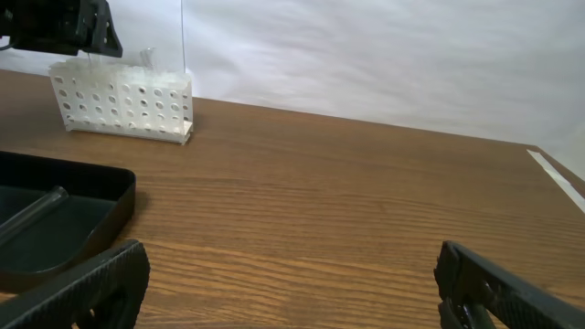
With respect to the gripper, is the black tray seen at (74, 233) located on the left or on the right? Left
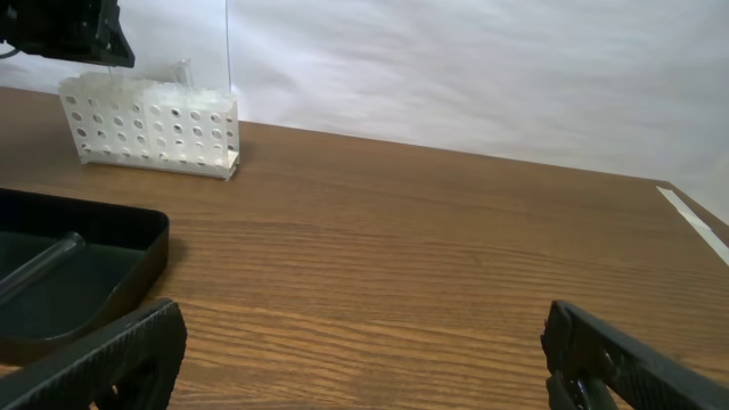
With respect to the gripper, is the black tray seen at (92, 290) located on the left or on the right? Left
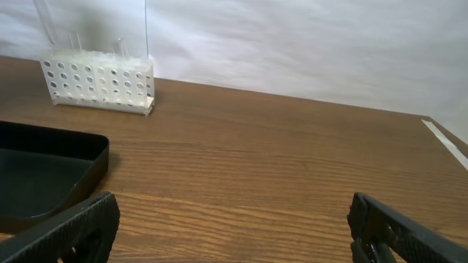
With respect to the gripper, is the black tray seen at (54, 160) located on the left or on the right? Left
